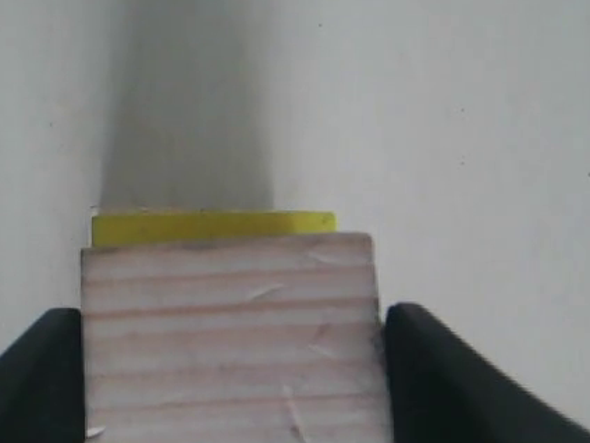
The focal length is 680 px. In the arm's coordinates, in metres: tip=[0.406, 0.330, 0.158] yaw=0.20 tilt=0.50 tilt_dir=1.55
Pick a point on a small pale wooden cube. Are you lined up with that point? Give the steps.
Small pale wooden cube: at (238, 399)
Spot straight below the gripper: (234, 358)
Gap right in the image ≈ -0.001 m
Gap up in the image ≈ -0.005 m
Image right, in the arm's axes = (cos(yaw), sin(yaw)) = (cos(0.20), sin(0.20)) = (0.980, 0.199)
Image up, in the arm's axes = (-sin(yaw), cos(yaw)) = (-0.199, 0.980)
Move = gap right × image right + gap up × image up = -0.001 × (0.980, 0.199) + (-0.005) × (-0.199, 0.980) = (0.000, -0.005) m
New position = tip + move = (0.406, 0.330) + (0.000, -0.005) = (0.406, 0.325) m
Distance to move = √(0.000² + (-0.005)²) = 0.005 m
Lined up (within 0.02 m)? 0.005 < 0.02, so yes
